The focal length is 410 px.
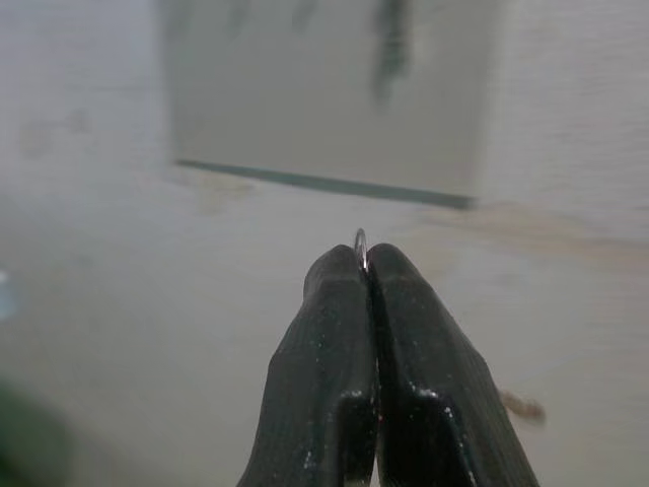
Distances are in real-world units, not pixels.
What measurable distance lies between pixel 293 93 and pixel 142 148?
202 mm

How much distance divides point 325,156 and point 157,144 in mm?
197

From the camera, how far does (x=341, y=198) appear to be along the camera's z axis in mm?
340

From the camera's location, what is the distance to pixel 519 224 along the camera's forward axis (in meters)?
0.282

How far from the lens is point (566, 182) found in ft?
0.856

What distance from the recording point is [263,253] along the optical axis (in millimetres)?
403

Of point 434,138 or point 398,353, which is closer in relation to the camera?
point 398,353

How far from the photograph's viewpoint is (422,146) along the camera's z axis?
292 mm

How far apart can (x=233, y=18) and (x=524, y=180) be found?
0.256m

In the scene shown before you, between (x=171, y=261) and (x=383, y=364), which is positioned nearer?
(x=383, y=364)

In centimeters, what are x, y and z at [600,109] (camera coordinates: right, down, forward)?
(16.3, -7.8, 24.1)

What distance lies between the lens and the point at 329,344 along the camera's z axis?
63mm

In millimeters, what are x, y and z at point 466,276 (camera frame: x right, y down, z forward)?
(109, 27, 312)

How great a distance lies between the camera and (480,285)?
0.309 metres

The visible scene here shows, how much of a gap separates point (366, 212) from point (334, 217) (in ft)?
0.101

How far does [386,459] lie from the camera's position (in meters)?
0.065

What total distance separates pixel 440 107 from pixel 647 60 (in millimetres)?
112

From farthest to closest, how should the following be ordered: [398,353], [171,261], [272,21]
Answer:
1. [171,261]
2. [272,21]
3. [398,353]

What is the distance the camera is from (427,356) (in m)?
0.061

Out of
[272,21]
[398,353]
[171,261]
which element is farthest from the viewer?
[171,261]

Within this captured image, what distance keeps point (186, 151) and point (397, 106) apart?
221mm

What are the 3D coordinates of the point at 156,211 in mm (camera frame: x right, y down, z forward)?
(-186, -33, 460)

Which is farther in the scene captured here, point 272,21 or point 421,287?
point 272,21
